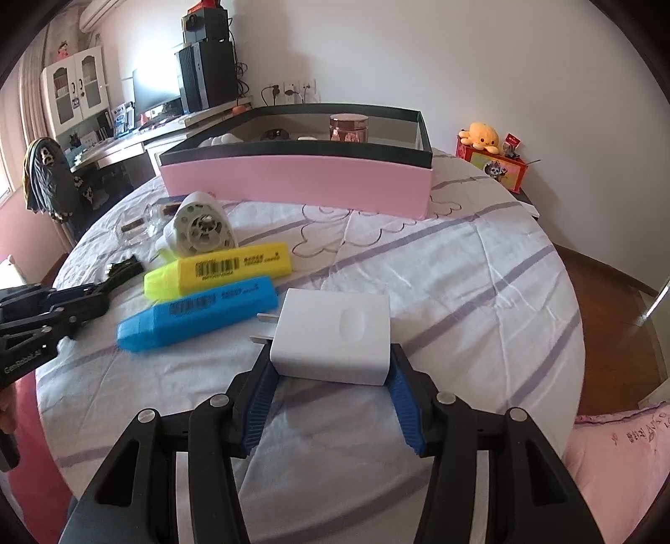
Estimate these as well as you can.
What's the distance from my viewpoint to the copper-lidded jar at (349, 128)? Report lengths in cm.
24.9 centimeters

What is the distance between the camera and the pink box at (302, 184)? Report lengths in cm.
20.5 centimeters

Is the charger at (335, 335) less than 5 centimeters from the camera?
No

